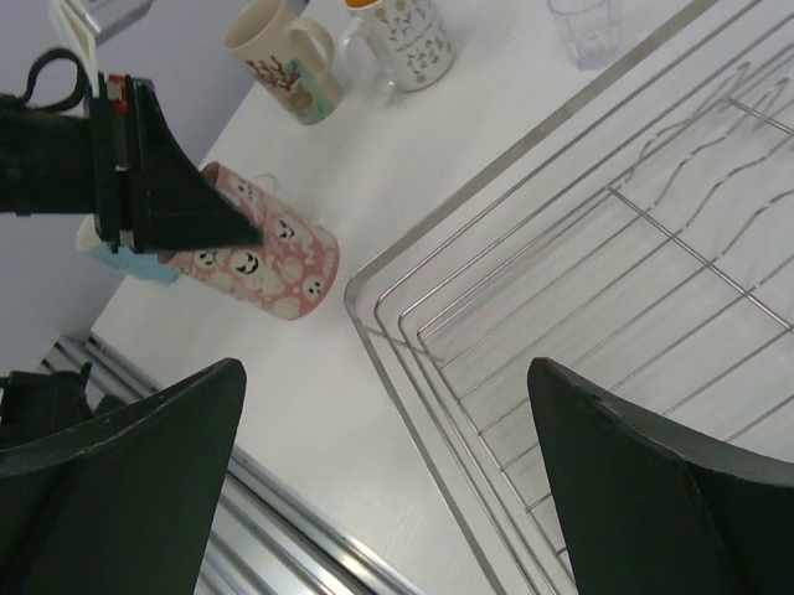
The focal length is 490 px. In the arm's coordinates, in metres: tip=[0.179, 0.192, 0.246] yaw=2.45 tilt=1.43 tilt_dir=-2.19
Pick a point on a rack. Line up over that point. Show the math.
Rack: pixel (640, 272)
Spot straight below the gripper: (549, 491)
Offset right in the image ≈ 0.095 m
Offset up in the image ≈ 0.149 m
Image right, in the arm's axes = (cos(yaw), sin(yaw)) = (cos(2.45), sin(2.45)) = (-0.770, 0.638)
Image up, in the arm's axes = (-sin(yaw), cos(yaw)) = (-0.638, -0.770)
Move = offset right × image right + offset up × image up = 0.095 × (-0.770, 0.638) + 0.149 × (-0.638, -0.770) = (-0.168, -0.054) m
New position = tip + move = (0.179, 0.192) + (-0.168, -0.054) = (0.011, 0.138) m
Length of the move = √((-0.168)² + (-0.054)²) = 0.176 m
Lined up before the move (within 0.02 m)? 0.176 ≥ 0.02, so no
